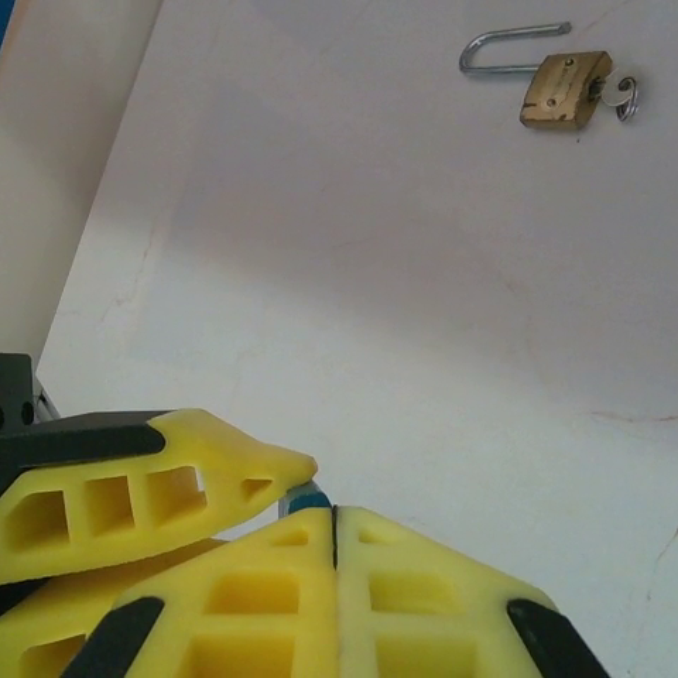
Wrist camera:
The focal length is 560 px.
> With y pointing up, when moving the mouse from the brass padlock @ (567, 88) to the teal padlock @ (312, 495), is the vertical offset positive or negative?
negative
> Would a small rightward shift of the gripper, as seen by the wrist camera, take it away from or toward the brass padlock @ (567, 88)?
toward
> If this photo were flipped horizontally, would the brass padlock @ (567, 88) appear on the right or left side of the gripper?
left
